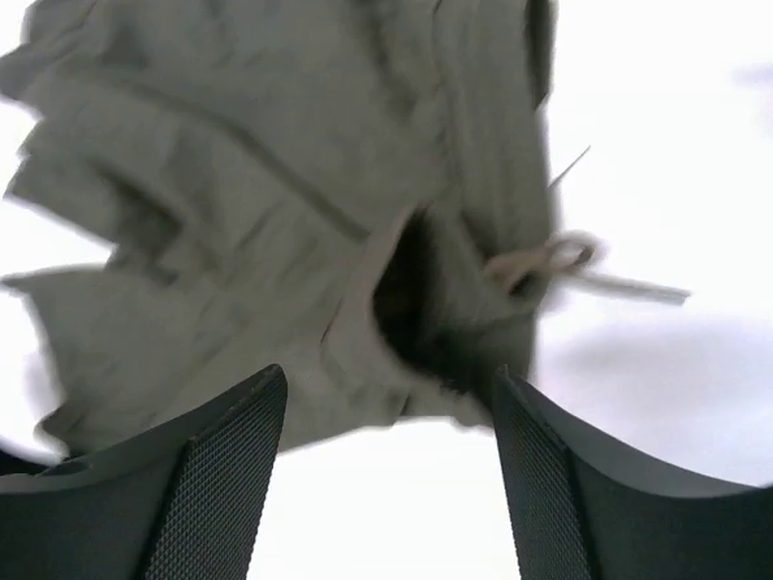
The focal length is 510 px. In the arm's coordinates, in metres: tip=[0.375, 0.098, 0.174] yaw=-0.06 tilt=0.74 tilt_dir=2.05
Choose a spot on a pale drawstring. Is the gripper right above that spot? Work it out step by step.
Pale drawstring: at (565, 260)
Where the gripper would land: (510, 287)
Gap right in the image: about 0.024 m
Gap up in the image: about 0.013 m
Image right, in the arm's axes = (cos(yaw), sin(yaw)) = (cos(-0.06), sin(-0.06)) = (0.998, -0.060)
Image up, in the arm's axes = (-sin(yaw), cos(yaw)) = (0.060, 0.998)
Move = gap right * image right + gap up * image up = 0.024 * (0.998, -0.060) + 0.013 * (0.060, 0.998) = (0.025, 0.012) m
Target = tip + move = (0.375, 0.098) + (0.025, 0.012) = (0.400, 0.110) m
Distance to move = sqrt(0.025^2 + 0.012^2) = 0.028 m
Lined up (within 0.02 m)? 0.028 >= 0.02, so no
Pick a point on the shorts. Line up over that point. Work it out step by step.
Shorts: at (253, 233)
Where the gripper would land: (510, 287)
Gap right in the image: about -0.186 m
Gap up in the image: about 0.019 m
Image right, in the arm's axes = (cos(yaw), sin(yaw)) = (cos(-0.06), sin(-0.06)) = (0.998, -0.060)
Image up, in the arm's axes = (-sin(yaw), cos(yaw)) = (0.060, 0.998)
Move = gap right * image right + gap up * image up = -0.186 * (0.998, -0.060) + 0.019 * (0.060, 0.998) = (-0.184, 0.030) m
Target = tip + move = (0.375, 0.098) + (-0.184, 0.030) = (0.191, 0.128) m
Distance to move = sqrt((-0.184)^2 + 0.030^2) = 0.186 m
Lined up already (within 0.02 m)? 0.186 >= 0.02, so no
